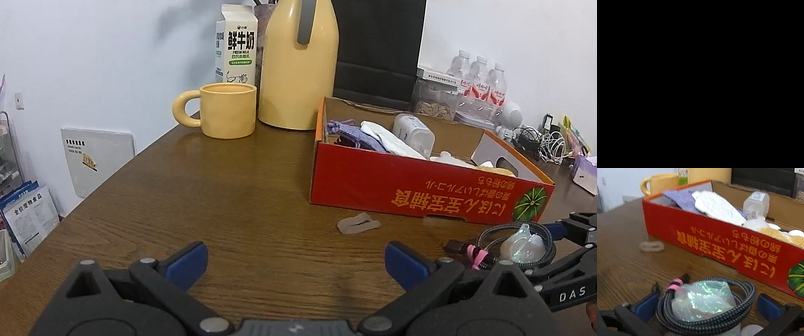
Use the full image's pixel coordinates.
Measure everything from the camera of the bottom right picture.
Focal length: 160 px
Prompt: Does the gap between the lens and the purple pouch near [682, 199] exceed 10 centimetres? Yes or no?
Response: yes

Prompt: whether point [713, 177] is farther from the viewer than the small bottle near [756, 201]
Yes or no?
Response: yes

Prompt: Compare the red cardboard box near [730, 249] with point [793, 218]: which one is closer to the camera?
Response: red cardboard box near [730, 249]

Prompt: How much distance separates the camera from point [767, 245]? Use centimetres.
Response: 16.7

